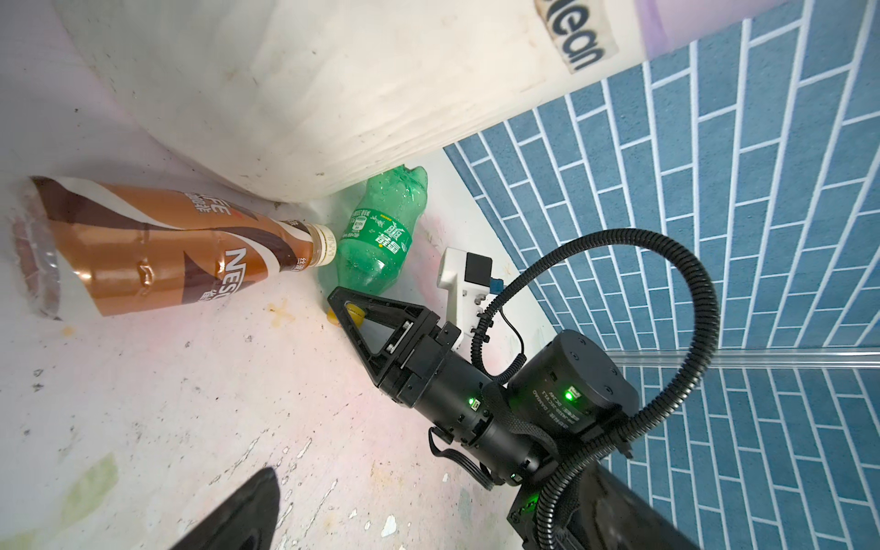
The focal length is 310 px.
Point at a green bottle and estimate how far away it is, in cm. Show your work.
Location: (377, 237)
Edge pixels: (352, 215), (411, 238)
Size in pixels = √((411 - 352)² + (238 - 215)²) = 63 px
Actual size ≈ 5.6 cm
Depth = focal length · actual size / size in pixels = 310 · 5.6 / 63 = 27.6 cm
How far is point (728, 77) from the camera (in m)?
0.344
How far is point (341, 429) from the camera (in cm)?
28.6
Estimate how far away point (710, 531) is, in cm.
64.9
